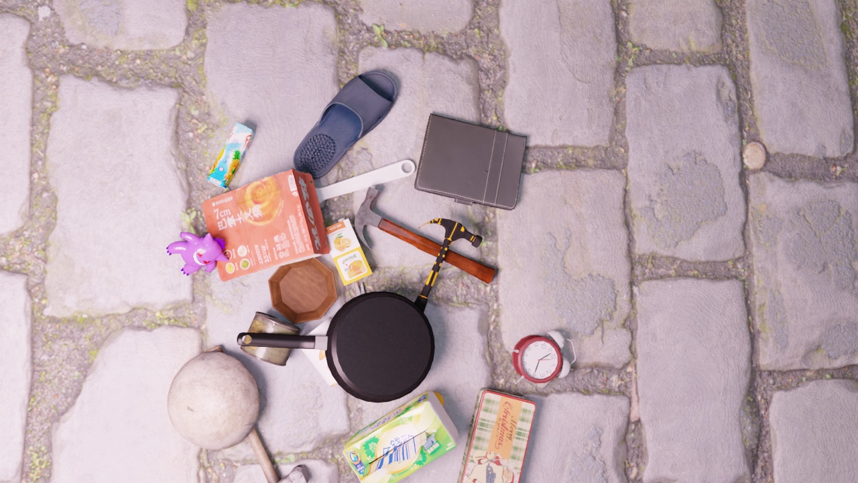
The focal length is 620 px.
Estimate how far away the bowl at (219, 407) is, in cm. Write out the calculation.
Edge pixels: (213, 351), (213, 450)
Physical size parallel to the image plane ≈ 17.7 cm
Size in the image = 450 - 351 = 99 px
Depth = focal length · physical size / size in the image = 620 · 17.7 / 99 = 110.8 cm
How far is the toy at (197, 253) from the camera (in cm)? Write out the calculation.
Edge pixels: (167, 253), (224, 253)
Physical size parallel to the image plane ≈ 10.6 cm
Size in the image = 224 - 167 = 57 px
Depth = focal length · physical size / size in the image = 620 · 10.6 / 57 = 115.3 cm
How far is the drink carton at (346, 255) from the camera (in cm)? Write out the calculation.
Edge pixels: (334, 223), (359, 280)
Physical size parallel to the image plane ≈ 12.0 cm
Size in the image = √((359 - 334)² + (280 - 223)²) = 62 px
Depth = focal length · physical size / size in the image = 620 · 12.0 / 62 = 120.0 cm
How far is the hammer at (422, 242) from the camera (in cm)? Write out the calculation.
Edge pixels: (357, 210), (494, 276)
Physical size parallel to the image plane ≈ 30.0 cm
Size in the image = √((494 - 357)² + (276 - 210)²) = 152 px
Depth = focal length · physical size / size in the image = 620 · 30.0 / 152 = 122.4 cm
